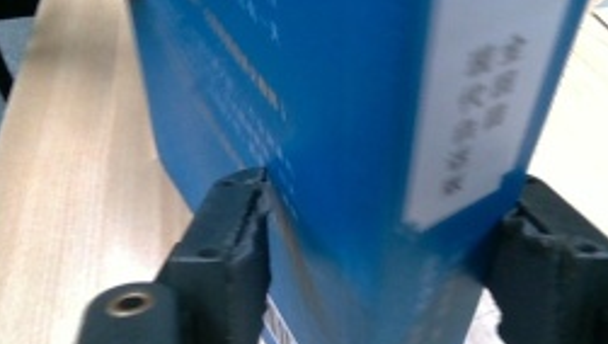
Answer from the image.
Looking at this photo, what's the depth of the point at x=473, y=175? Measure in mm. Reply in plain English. Relative to the camera, the point at x=473, y=175 sits at a depth of 69 mm.
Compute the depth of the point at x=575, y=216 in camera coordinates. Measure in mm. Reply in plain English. The point at x=575, y=216 is at a depth of 78 mm.
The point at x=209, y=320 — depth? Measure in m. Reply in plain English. The distance between the lens and the point at x=209, y=320 is 0.072 m.
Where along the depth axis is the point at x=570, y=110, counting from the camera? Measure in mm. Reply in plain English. From where the picture was taken, the point at x=570, y=110 is about 267 mm away.
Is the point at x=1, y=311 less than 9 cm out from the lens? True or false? false
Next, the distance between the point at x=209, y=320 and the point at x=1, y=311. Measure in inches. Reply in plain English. The distance separating the point at x=209, y=320 and the point at x=1, y=311 is roughly 6.8 in.
